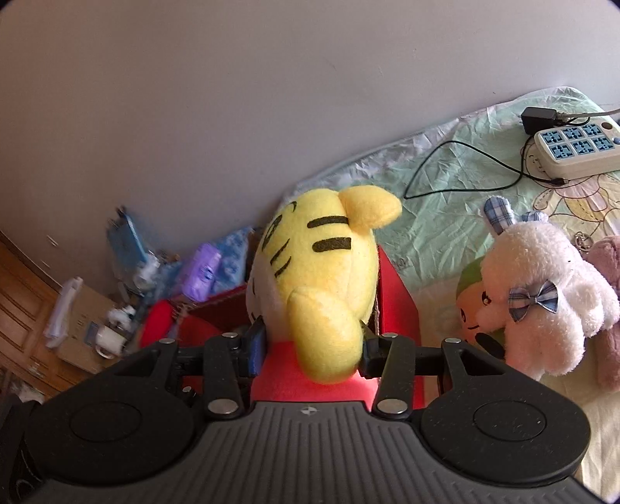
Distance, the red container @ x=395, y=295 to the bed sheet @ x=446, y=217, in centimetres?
Around 21.3 centimetres.
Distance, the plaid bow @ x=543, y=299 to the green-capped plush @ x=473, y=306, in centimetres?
Around 8.5 centimetres.
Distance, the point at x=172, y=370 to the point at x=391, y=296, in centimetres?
Around 19.4 centimetres.
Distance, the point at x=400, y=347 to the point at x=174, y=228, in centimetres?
Around 99.4 centimetres.
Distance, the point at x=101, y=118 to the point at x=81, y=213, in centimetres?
Around 56.6 centimetres.
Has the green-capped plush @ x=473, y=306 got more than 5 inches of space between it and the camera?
Yes.
